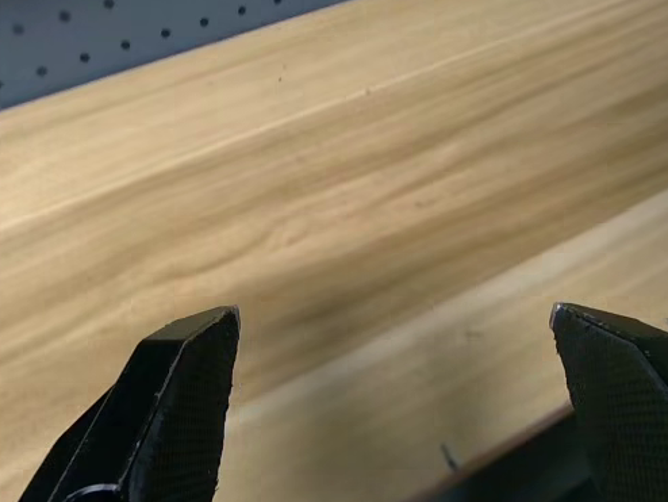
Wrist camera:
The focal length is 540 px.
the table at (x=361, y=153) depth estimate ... 254mm
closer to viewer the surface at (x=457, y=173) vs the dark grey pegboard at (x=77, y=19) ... the surface at (x=457, y=173)
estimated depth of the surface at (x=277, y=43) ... 323mm
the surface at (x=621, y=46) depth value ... 296mm
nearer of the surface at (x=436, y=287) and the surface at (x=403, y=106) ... the surface at (x=436, y=287)
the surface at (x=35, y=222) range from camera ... 241mm
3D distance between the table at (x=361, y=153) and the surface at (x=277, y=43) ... 113mm
